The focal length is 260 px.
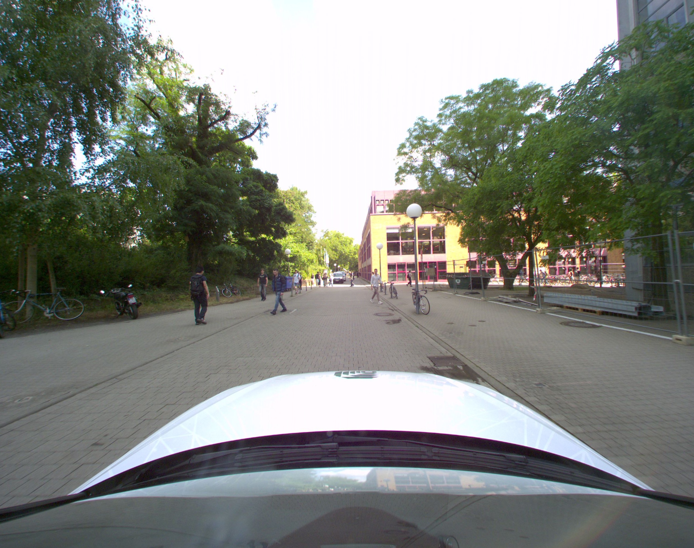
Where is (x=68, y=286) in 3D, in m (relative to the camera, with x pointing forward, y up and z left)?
(9.65, -0.50, 10.53)

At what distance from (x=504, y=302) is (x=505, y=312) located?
254cm

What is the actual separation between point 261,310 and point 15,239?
7309 millimetres

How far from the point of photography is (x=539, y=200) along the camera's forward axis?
769 cm

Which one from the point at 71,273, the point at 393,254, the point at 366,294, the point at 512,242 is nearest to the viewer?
the point at 71,273

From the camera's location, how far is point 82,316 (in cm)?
863

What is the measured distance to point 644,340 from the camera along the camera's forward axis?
493 cm

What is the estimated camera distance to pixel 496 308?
950 centimetres

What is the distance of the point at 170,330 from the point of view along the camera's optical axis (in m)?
7.37

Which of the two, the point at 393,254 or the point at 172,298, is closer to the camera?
the point at 172,298

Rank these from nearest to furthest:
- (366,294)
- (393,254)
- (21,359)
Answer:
(21,359), (366,294), (393,254)

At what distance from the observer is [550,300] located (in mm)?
9222

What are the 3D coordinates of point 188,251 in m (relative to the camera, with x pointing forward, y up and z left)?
(18.45, 1.48, 11.64)

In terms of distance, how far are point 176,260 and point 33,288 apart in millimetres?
5755

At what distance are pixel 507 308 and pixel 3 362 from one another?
12789 millimetres

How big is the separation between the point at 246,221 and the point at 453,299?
15.1 metres

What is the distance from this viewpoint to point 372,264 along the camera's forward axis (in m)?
34.3

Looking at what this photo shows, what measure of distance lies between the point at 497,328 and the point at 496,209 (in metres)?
6.61

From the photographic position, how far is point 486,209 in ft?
35.7

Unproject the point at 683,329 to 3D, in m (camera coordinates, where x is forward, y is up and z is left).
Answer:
(5.47, -1.19, -6.98)

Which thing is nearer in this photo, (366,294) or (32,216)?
(32,216)

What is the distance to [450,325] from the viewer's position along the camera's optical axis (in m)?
7.19

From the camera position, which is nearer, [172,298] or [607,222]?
[607,222]
